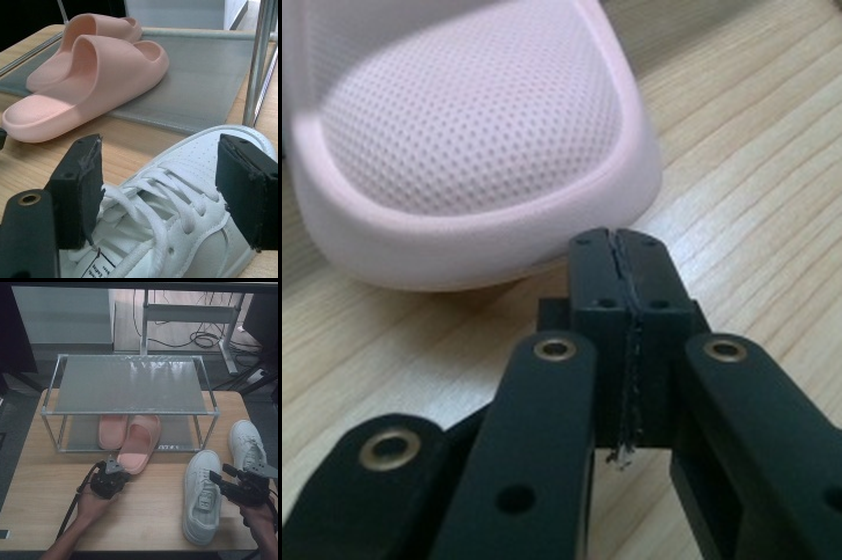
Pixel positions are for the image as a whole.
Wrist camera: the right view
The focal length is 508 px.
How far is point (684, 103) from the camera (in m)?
0.178
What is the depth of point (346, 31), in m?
0.122
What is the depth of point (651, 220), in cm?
15.3
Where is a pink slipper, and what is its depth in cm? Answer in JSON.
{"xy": [469, 141], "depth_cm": 10.2}
